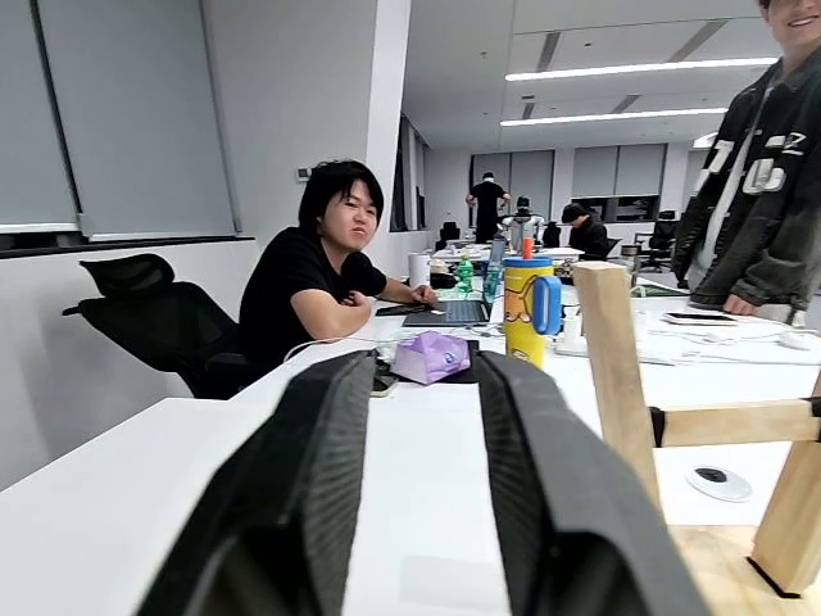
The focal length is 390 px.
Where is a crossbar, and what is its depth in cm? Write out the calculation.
Location: (738, 422)
Edge pixels: (738, 401), (740, 442)
Size in pixels = sqrt((740 - 738)^2 + (442 - 401)^2) = 41 px
Physical size: about 2.5 cm
Distance from the camera = focal length * physical size / size in pixels = 390 * 2.5 / 41 = 23.8 cm
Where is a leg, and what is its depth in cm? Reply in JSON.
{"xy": [617, 371], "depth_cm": 22.6}
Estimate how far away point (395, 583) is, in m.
0.30
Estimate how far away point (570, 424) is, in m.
0.07
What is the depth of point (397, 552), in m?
0.32
